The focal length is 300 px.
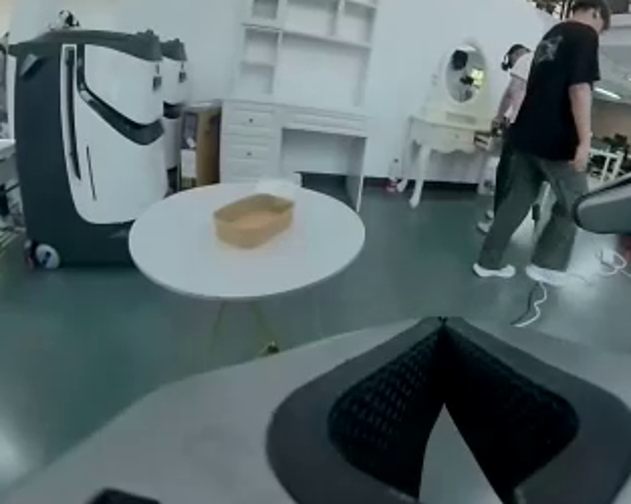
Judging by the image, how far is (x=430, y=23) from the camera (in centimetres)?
207.0

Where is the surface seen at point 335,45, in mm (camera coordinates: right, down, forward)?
(57, -1632, 2136)

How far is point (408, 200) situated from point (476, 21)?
1.922 meters

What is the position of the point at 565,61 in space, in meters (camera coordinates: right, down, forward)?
(1.111, -0.864, 0.891)

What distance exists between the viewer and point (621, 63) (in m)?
2.771

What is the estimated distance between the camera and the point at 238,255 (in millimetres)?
601

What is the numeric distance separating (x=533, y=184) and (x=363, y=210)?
1329 millimetres

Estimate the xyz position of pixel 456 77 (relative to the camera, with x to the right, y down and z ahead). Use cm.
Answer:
(128.4, -168.4, 239.9)

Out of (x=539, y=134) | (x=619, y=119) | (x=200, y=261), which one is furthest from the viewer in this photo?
(x=619, y=119)

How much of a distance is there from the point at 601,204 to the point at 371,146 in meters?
2.709

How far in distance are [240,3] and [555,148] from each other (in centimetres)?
243.6

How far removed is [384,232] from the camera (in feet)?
6.936

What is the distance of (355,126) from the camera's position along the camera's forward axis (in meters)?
2.031

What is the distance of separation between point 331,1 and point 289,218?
2239 mm

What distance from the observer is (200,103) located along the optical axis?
206.4 centimetres

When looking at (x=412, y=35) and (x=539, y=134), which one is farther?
(x=412, y=35)

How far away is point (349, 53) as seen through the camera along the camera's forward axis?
2175 millimetres

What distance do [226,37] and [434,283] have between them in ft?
7.588

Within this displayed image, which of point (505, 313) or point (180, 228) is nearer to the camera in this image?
point (180, 228)

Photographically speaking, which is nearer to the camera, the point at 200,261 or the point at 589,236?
the point at 200,261

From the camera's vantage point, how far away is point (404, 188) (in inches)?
112.07

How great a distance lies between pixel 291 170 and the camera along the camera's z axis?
9.133 ft

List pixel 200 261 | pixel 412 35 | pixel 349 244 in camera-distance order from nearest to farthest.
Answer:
pixel 200 261, pixel 349 244, pixel 412 35
